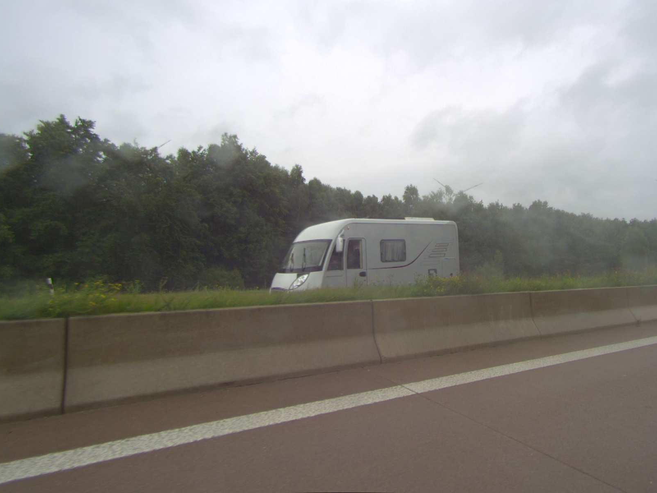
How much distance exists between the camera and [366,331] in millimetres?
5437

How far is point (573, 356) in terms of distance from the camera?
18.8 feet

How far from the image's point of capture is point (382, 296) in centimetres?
602

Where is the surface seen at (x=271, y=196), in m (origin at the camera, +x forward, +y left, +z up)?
(59.22, 8.28, 6.92)

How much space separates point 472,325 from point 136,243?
1521 inches

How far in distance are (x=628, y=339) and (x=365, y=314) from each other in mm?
4843

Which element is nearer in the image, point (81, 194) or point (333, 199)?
point (81, 194)

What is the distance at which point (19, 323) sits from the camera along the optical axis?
3.80m

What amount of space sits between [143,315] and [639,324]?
9.47m

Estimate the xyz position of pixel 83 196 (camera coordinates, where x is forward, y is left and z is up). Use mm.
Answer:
(42878, 25120, 4978)

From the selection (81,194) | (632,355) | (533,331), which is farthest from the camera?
(81,194)

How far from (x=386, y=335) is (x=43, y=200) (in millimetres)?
41607

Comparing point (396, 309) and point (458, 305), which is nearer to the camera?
point (396, 309)

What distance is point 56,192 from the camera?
38180 mm

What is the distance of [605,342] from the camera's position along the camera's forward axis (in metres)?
6.55

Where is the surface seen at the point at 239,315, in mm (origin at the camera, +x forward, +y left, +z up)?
(4704, 1021, -761)

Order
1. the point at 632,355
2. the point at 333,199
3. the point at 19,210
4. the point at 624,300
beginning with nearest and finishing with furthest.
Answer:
1. the point at 632,355
2. the point at 624,300
3. the point at 19,210
4. the point at 333,199

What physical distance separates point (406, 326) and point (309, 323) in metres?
1.59

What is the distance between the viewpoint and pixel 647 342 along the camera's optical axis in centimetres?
659

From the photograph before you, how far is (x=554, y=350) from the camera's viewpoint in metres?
6.06

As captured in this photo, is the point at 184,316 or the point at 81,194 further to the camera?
the point at 81,194

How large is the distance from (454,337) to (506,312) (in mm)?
1382

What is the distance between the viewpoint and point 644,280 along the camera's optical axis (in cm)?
996
